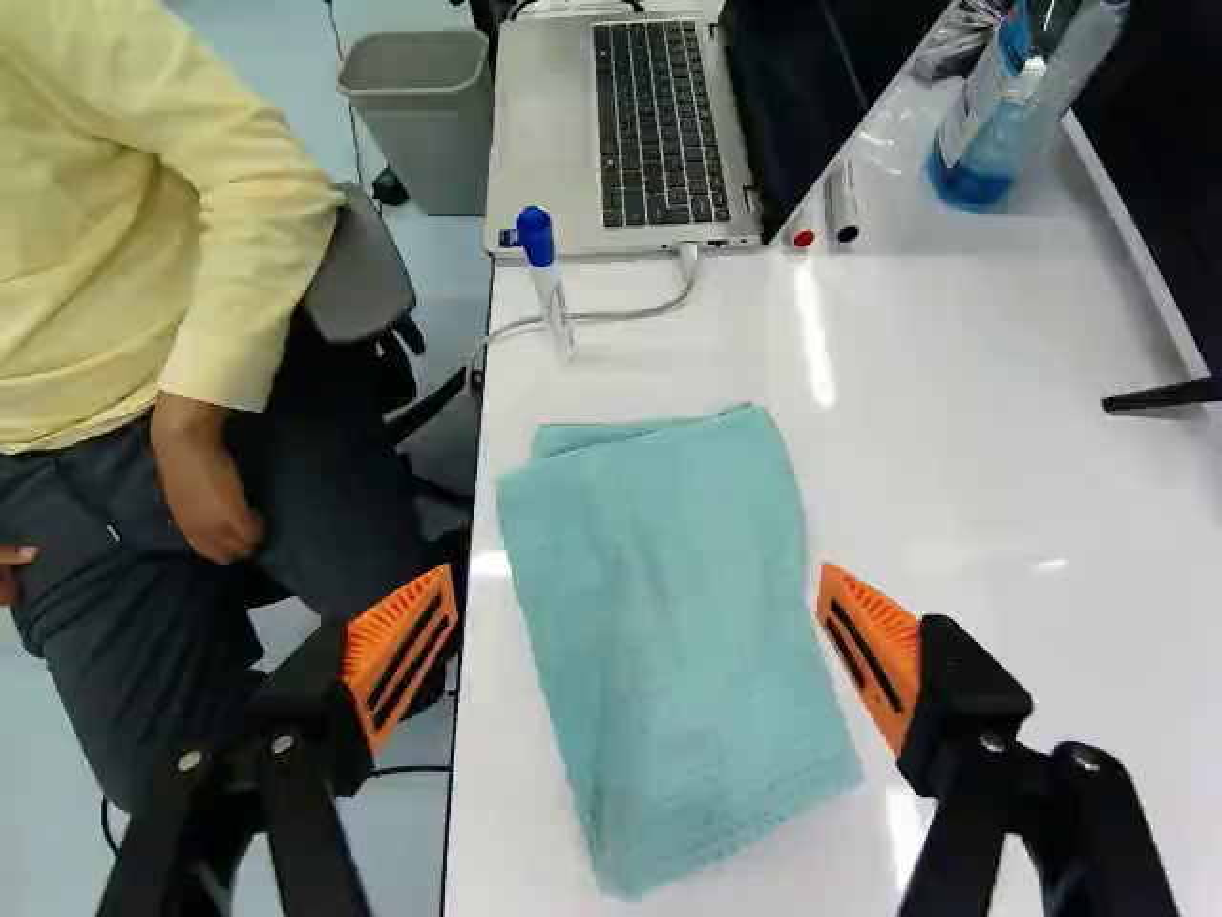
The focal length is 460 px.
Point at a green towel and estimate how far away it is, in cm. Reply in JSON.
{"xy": [655, 535], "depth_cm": 27.4}
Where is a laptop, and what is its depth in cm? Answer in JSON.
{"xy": [659, 132], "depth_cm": 39.4}
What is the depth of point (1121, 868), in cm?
7.7
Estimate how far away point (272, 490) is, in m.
0.46
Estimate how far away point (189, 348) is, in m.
0.38
